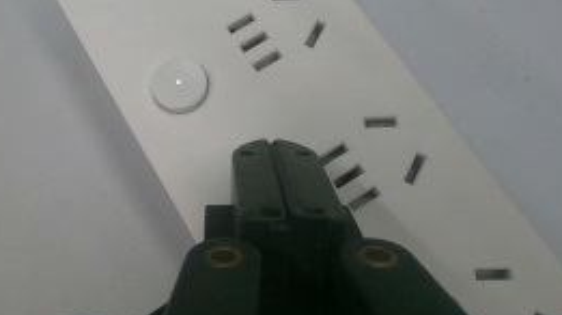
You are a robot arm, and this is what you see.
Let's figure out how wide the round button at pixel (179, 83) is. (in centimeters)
approximately 1.4 cm
